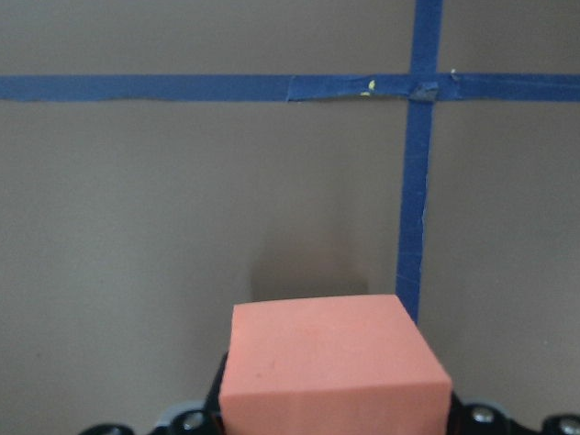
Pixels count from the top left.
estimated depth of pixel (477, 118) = 16 centimeters
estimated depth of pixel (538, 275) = 17 centimeters
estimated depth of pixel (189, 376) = 18 centimeters
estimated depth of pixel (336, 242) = 17 centimeters
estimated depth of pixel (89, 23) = 16 centimeters
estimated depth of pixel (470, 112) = 16 centimeters
